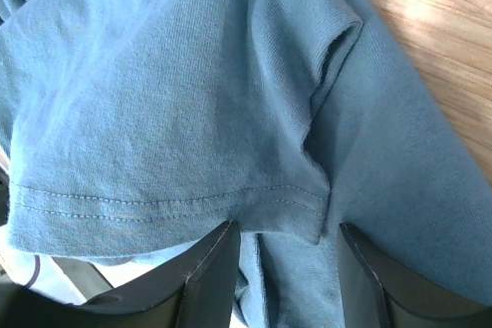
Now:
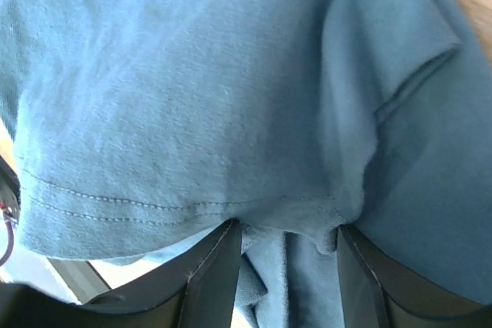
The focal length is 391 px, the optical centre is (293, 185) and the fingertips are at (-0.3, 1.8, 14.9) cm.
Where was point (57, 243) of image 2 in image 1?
[38, 240]
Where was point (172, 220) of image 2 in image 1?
[137, 216]
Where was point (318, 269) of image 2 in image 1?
[291, 257]
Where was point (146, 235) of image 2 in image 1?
[115, 233]
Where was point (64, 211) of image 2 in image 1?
[42, 211]
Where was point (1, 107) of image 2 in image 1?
out of view
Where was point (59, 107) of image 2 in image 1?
[39, 124]
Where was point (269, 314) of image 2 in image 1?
[251, 304]
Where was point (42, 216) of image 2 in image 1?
[24, 217]
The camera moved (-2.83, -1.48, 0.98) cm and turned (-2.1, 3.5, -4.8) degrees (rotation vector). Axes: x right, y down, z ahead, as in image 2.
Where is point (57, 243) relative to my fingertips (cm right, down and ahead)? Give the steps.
Same point in image 1: (38, 240)
Lens distortion: small
Without the rotation = (38, 240) rotated by (2.1, -3.5, 4.8) degrees = (0, 204)
Disparity in x = 0 - 57 = -57 px
Pixels from centre = 0 - 293 = -293 px
Depth = (focal length * move right - pixels from centre * move ahead) / disparity = (391 * (-2.83) - (-293) * 0.98) / (-57) = (-1106.53 - (-287.14)) / (-57) = -819.39 / (-57) = 14.4 cm
Right of the camera = (x - centre x) * depth / focal length = (57 - 293) * 14.4 / 391 = -8.7 cm
Down from the camera = (y - centre y) * depth / focal length = (243 - 185) * 14.4 / 391 = 2.1 cm
Offset = (right, down, depth) - fingertips = (-8.7, 2.1, 14.4) - (-0.3, 1.8, 14.9) = (-8.4, 0.3, -0.5) cm
Between the fingers? no
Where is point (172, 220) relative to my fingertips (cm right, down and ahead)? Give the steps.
Same point in image 1: (137, 216)
Lens distortion: small
Without the rotation = (137, 216) rotated by (2.1, -3.5, 4.8) degrees = (107, 188)
Disparity in x = 107 - 172 = -65 px
Pixels from centre = 107 - 293 = -186 px
Depth = (focal length * move right - pixels from centre * move ahead) / disparity = (391 * (-2.83) - (-186) * 0.98) / (-65) = (-1106.53 - (-182.28)) / (-65) = -924.25 / (-65) = 14.2 cm
Right of the camera = (x - centre x) * depth / focal length = (172 - 293) * 14.2 / 391 = -4.4 cm
Down from the camera = (y - centre y) * depth / focal length = (220 - 185) * 14.2 / 391 = 1.3 cm
Offset = (right, down, depth) - fingertips = (-4.4, 1.3, 14.2) - (-0.3, 1.8, 14.9) = (-4.1, -0.5, -0.7) cm
Between the fingers? maybe
